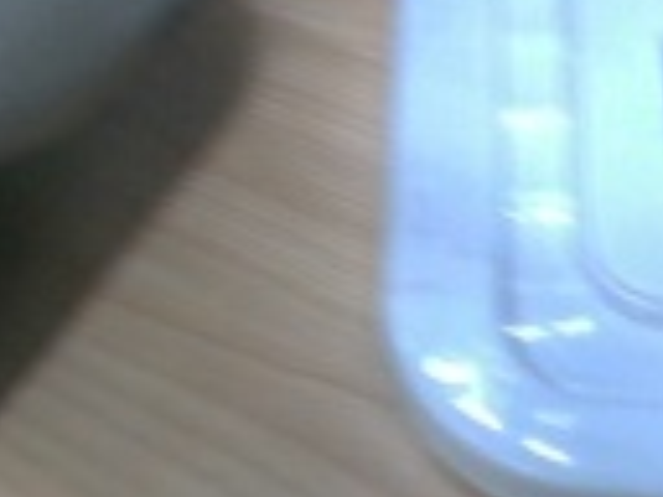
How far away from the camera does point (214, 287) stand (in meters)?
0.24

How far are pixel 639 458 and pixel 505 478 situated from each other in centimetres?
2.4

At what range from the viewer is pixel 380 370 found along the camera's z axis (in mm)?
229

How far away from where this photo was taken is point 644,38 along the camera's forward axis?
0.848 feet

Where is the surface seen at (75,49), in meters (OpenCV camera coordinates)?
(-0.046, -0.036, 0.198)

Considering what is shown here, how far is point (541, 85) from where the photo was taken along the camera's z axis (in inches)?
10.03

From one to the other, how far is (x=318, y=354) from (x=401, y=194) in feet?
0.12

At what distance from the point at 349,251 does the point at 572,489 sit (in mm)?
67

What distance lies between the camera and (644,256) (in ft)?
0.77

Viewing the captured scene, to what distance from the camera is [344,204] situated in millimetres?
248

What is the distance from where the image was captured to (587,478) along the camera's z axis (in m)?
0.20

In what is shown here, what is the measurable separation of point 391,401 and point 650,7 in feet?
0.37

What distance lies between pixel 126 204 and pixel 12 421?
5.4 centimetres

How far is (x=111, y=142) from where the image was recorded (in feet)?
0.86

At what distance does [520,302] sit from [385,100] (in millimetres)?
62

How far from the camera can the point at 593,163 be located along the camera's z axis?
0.25m

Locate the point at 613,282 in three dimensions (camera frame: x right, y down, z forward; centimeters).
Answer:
(5.5, 0.6, 23.0)

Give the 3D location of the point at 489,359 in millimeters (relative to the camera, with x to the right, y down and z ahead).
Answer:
(29, 20, 216)
